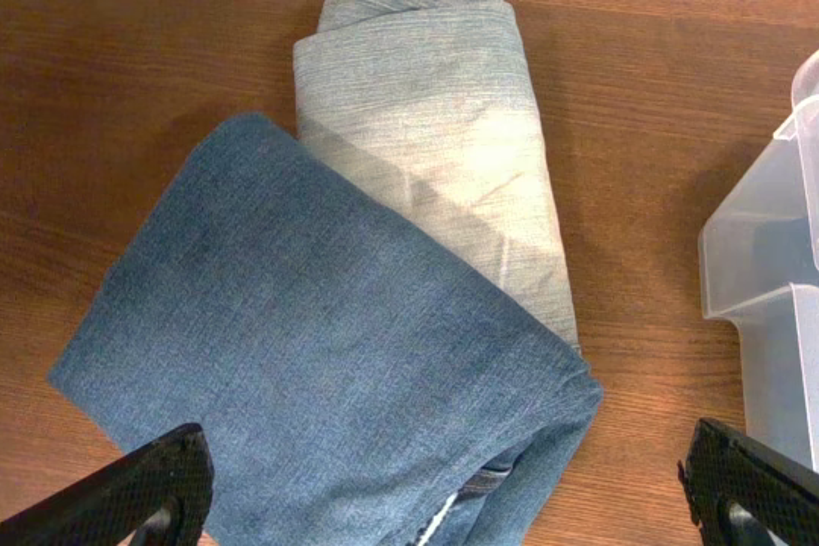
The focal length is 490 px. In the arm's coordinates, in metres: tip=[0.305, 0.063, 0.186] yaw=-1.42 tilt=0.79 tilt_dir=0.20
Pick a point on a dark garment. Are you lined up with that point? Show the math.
Dark garment: pixel (291, 325)
Where the gripper would land if lowered straight down: (464, 445)
Offset right in the picture ≈ -0.080 m
Offset up in the picture ≈ 0.052 m
Picture right, in the arm's axes = (cos(yaw), sin(yaw)) = (cos(-1.42), sin(-1.42)) = (0.150, -0.989)
Picture up, in the arm's axes = (-sin(yaw), cos(yaw)) = (0.989, 0.150)
Move = offset right × picture right + offset up × picture up = -0.080 × (0.150, -0.989) + 0.052 × (0.989, 0.150) = (0.039, 0.087) m
Target = tip + move = (0.305, 0.063) + (0.039, 0.087) = (0.344, 0.150) m
Length of the move = √(0.039² + 0.087²) = 0.095 m
Lined up (within 0.02 m)? 0.095 ≥ 0.02, so no
